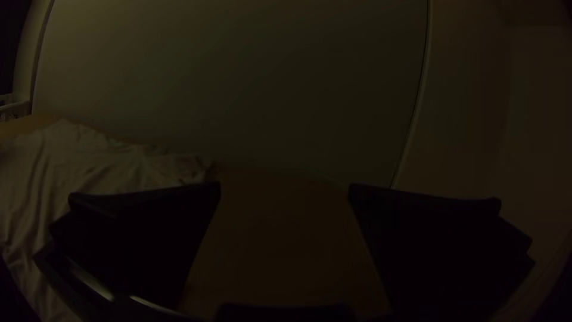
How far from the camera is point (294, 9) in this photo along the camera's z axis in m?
0.51

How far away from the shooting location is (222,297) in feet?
0.53

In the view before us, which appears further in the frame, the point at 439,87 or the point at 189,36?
the point at 439,87

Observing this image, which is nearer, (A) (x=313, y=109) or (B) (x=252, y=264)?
(B) (x=252, y=264)

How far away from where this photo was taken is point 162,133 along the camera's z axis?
541mm

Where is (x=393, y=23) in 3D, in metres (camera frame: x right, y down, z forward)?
(0.376, -0.390, 0.558)

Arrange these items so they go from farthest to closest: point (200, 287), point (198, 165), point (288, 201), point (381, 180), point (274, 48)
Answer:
1. point (381, 180)
2. point (274, 48)
3. point (198, 165)
4. point (288, 201)
5. point (200, 287)

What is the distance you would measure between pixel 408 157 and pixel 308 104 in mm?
444

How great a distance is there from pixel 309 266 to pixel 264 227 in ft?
0.34

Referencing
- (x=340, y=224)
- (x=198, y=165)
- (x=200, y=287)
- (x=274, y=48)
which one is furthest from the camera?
(x=274, y=48)

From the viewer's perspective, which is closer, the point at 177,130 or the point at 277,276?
the point at 277,276

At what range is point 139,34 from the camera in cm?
46.2

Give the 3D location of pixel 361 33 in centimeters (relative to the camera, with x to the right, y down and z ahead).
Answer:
(24.2, -32.2, 55.5)

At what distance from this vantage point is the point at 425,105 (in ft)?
2.04

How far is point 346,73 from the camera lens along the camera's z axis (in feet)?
1.89

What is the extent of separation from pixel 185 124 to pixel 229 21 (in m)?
0.32

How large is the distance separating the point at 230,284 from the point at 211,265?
37 millimetres

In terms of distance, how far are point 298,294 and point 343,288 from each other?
0.06 metres

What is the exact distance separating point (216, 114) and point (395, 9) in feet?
2.30

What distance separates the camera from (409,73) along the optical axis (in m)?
0.61

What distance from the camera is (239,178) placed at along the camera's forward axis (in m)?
0.47

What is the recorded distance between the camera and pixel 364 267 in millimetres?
250

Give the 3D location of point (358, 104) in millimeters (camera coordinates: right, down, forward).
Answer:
(228, -98, 604)
